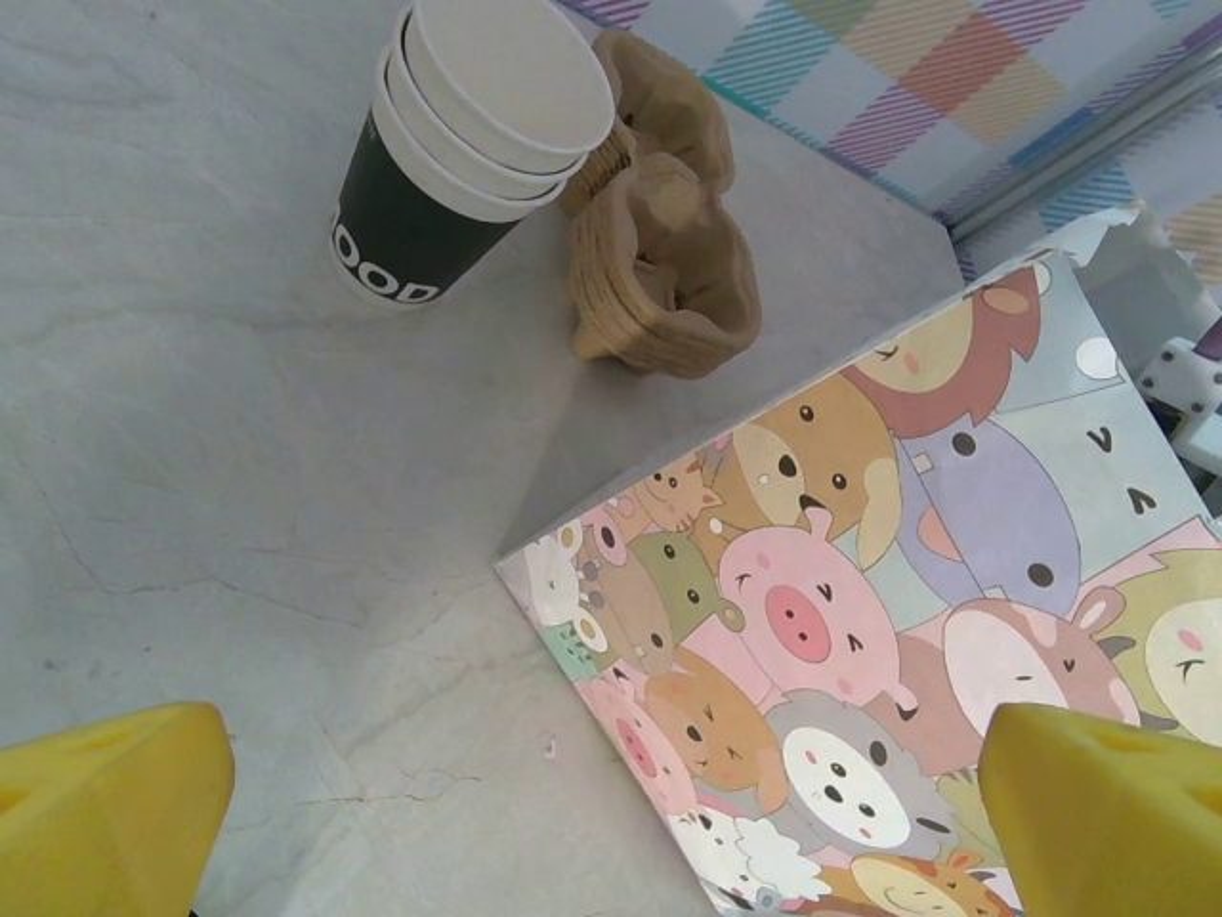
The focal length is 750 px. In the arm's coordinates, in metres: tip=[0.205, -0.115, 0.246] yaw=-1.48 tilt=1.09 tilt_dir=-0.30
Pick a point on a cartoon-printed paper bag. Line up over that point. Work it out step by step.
Cartoon-printed paper bag: pixel (795, 619)
Spot straight below the gripper: (213, 827)
Offset right in the image ≈ 0.126 m
Offset up in the image ≈ 0.055 m
Image right, in the arm's axes = (cos(yaw), sin(yaw)) = (cos(-1.48), sin(-1.48)) = (0.091, -0.996)
Image up, in the arm's axes = (-sin(yaw), cos(yaw)) = (0.996, 0.091)
Move = offset right × image right + offset up × image up = 0.126 × (0.091, -0.996) + 0.055 × (0.996, 0.091) = (0.066, -0.120) m
New position = tip + move = (0.205, -0.115) + (0.066, -0.120) = (0.271, -0.235) m
Distance to move = √(0.066² + (-0.120)²) = 0.137 m
Lined up before the move (within 0.02 m)? 0.137 ≥ 0.02, so no
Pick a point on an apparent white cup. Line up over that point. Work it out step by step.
Apparent white cup: pixel (506, 71)
Spot straight below the gripper: (213, 827)
Offset right in the image ≈ 0.017 m
Offset up in the image ≈ 0.248 m
Image right, in the arm's axes = (cos(yaw), sin(yaw)) = (cos(-1.48), sin(-1.48)) = (0.091, -0.996)
Image up, in the arm's axes = (-sin(yaw), cos(yaw)) = (0.996, 0.091)
Move = offset right × image right + offset up × image up = 0.017 × (0.091, -0.996) + 0.248 × (0.996, 0.091) = (0.249, 0.006) m
New position = tip + move = (0.205, -0.115) + (0.249, 0.006) = (0.454, -0.109) m
Distance to move = √(0.249² + 0.006²) = 0.249 m
Lined up before the move (within 0.02 m)? 0.249 ≥ 0.02, so no
